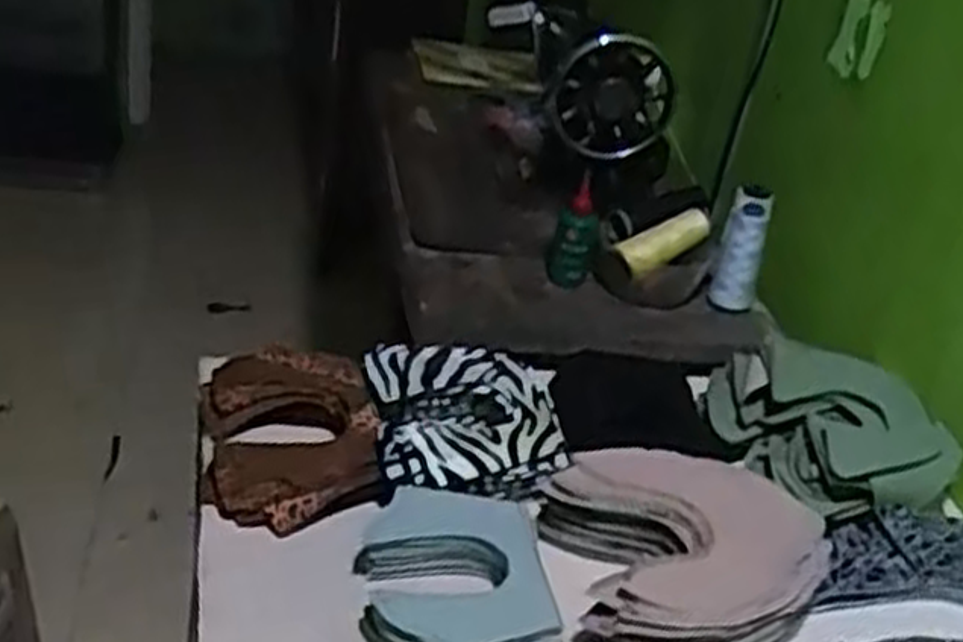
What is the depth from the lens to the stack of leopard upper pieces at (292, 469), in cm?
89.6
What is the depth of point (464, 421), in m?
0.895
